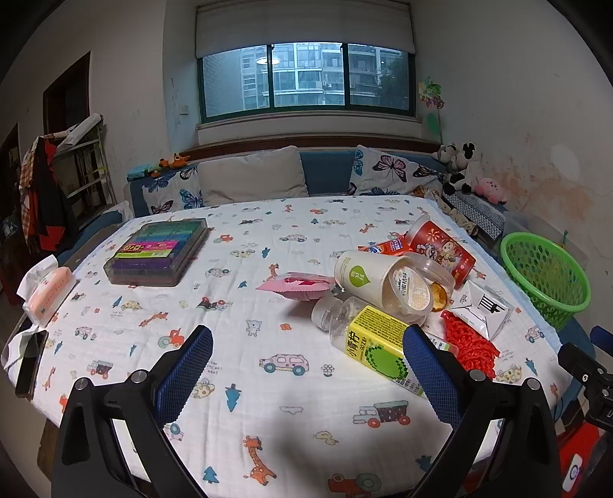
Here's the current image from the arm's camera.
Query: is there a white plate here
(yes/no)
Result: no
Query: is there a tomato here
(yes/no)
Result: no
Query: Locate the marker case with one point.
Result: (158, 250)
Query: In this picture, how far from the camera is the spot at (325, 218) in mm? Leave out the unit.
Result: 561
